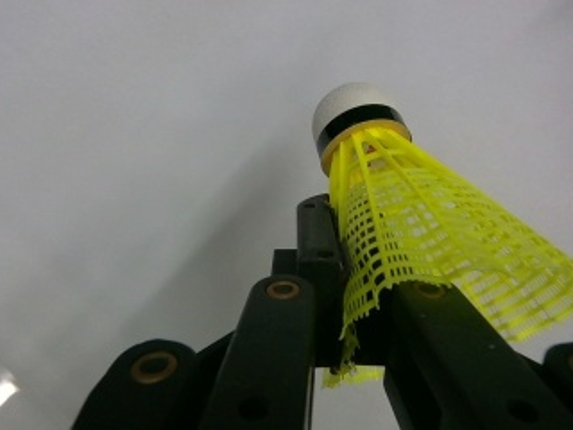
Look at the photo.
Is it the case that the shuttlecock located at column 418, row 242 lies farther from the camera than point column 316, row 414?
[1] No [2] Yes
[1] No
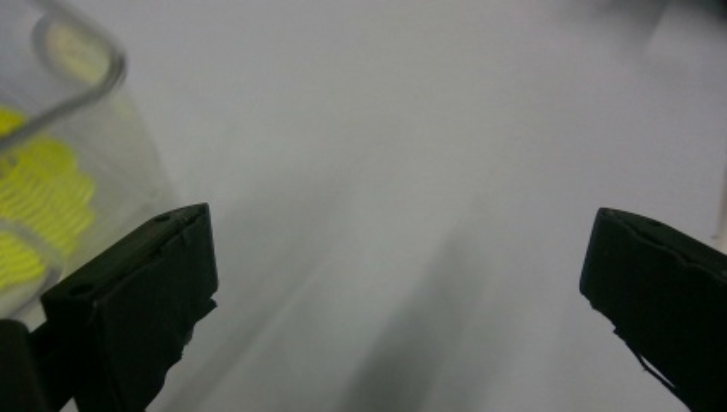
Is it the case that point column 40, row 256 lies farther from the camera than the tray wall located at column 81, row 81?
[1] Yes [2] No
[2] No
